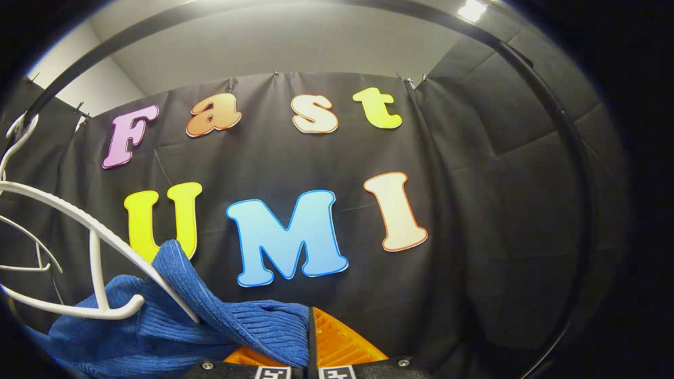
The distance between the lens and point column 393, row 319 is 0.57 m.
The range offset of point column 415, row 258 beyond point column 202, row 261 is 0.15 m.
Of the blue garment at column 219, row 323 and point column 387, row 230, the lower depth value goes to the blue garment at column 219, row 323.
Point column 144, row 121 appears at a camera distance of 0.62 m.
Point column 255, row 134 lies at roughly 0.72 m from the camera.
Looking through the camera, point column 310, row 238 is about 0.62 m away.
